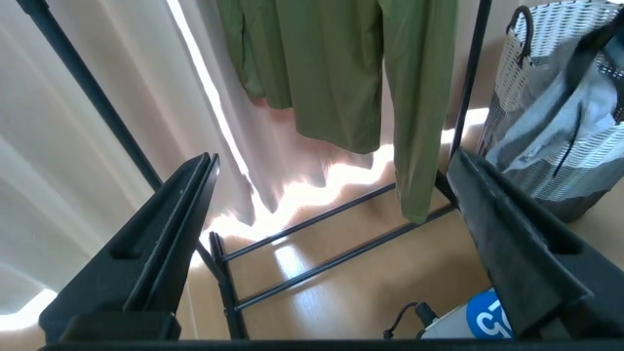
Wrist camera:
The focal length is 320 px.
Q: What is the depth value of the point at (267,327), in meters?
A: 0.814 meters
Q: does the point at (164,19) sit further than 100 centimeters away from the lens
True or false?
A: false
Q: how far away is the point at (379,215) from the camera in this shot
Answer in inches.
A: 38.7 inches
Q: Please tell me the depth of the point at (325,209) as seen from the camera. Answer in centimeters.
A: 103.0 centimeters
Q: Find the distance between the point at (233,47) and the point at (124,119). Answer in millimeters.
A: 285 millimeters
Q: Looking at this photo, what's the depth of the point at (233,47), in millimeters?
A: 681 millimeters
